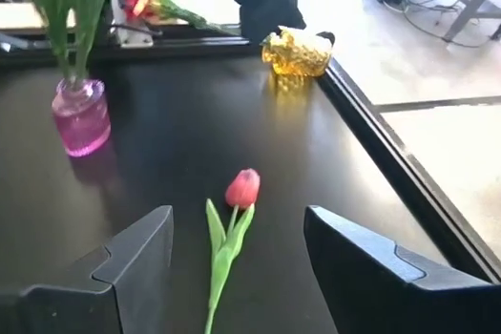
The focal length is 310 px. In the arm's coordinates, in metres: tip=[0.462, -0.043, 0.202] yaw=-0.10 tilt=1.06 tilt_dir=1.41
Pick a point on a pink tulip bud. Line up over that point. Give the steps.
Pink tulip bud: at (243, 187)
Where the gripper would land: below the picture
Gap right in the picture ≈ 0.039 m
Gap up in the picture ≈ 0.147 m
Picture right, in the arm's axes = (cos(yaw), sin(yaw)) = (cos(-0.10), sin(-0.10)) = (0.995, -0.100)
Picture up, in the arm's axes = (-sin(yaw), cos(yaw)) = (0.100, 0.995)
Move = gap right × picture right + gap up × picture up = 0.039 × (0.995, -0.100) + 0.147 × (0.100, 0.995) = (0.054, 0.142) m
Target = tip + move = (0.462, -0.043) + (0.054, 0.142) = (0.516, 0.099) m
Distance to move = √(0.054² + 0.142²) = 0.152 m
Lined up before moving (within 0.02 m)? 0.152 ≥ 0.02, so no
